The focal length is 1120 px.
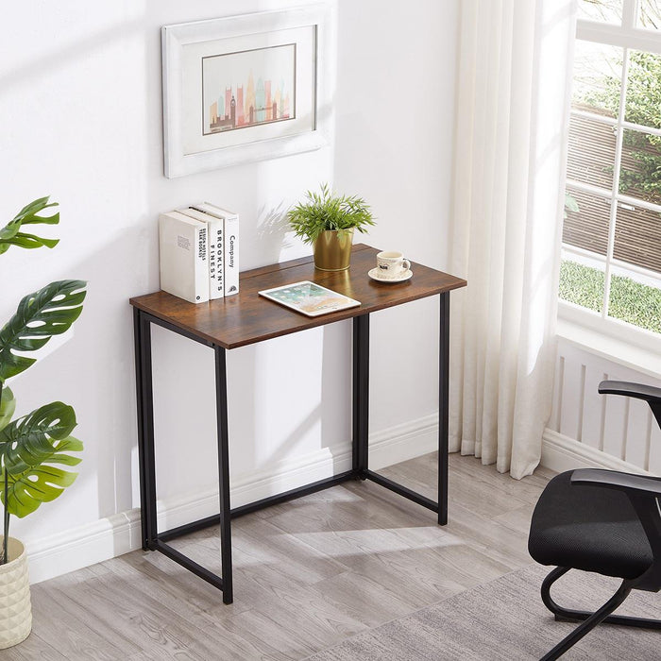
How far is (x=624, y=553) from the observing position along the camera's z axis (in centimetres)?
269

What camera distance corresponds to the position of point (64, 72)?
10.0 feet

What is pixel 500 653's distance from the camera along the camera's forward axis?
10.1 feet

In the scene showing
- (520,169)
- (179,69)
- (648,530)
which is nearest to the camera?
(648,530)

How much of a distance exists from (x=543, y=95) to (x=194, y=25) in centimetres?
122

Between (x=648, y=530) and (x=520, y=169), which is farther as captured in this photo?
(x=520, y=169)

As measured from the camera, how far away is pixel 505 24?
3.72 meters

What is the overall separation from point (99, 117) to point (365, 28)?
3.25 ft

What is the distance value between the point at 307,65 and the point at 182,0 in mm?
488

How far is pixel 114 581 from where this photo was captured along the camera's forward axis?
3.45 metres

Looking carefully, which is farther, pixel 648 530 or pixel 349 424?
pixel 349 424

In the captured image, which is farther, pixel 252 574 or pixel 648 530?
pixel 252 574

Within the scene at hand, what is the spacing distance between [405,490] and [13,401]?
1.51 meters

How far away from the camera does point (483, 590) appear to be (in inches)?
133

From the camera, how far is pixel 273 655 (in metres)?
3.08

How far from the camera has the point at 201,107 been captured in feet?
10.9

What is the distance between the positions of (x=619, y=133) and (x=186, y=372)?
1.69m

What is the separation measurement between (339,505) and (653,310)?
4.28 feet

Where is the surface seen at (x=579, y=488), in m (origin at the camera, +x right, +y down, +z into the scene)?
(0.66, 0.42, 2.98)

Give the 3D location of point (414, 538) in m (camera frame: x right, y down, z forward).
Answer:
(0.28, 0.69, 3.71)

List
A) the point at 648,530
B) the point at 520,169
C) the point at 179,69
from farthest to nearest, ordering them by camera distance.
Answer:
the point at 520,169, the point at 179,69, the point at 648,530

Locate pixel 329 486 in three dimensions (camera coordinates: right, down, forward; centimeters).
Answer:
(-1, 56, 403)

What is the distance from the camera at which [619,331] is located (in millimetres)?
3963
